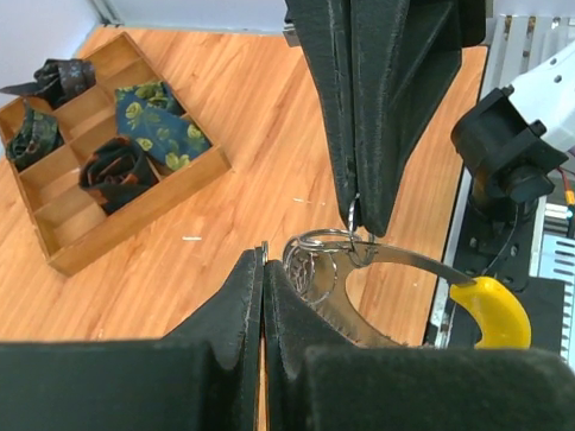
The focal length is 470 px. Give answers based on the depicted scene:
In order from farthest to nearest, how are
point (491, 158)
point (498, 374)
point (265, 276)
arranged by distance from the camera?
point (491, 158), point (265, 276), point (498, 374)

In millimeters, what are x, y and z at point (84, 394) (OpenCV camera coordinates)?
(-14, 12, 32)

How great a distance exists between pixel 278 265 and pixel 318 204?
1.456ft

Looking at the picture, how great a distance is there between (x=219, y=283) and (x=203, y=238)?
0.068 metres

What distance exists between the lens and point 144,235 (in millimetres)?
604

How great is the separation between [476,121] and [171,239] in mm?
380

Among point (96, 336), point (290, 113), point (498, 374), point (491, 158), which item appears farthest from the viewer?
point (290, 113)

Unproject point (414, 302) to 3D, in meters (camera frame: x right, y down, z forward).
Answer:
(0.131, 0.090, 0.490)

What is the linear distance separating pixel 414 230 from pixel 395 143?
40.2 centimetres

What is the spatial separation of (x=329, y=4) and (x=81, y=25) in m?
0.911

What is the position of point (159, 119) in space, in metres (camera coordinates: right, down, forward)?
(-0.173, -0.130, 0.619)

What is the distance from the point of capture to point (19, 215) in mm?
671

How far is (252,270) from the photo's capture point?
0.125 meters

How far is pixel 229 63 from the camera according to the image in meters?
0.741

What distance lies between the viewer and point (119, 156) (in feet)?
1.959

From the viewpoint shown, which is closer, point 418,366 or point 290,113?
point 418,366

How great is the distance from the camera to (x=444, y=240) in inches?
20.40

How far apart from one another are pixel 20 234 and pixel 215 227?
0.989 feet

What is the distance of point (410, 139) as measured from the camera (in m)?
0.157

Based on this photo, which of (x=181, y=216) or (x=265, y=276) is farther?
(x=181, y=216)

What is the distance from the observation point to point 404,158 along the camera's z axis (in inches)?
6.02

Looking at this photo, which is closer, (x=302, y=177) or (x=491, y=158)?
(x=491, y=158)

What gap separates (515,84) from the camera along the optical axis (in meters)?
0.404
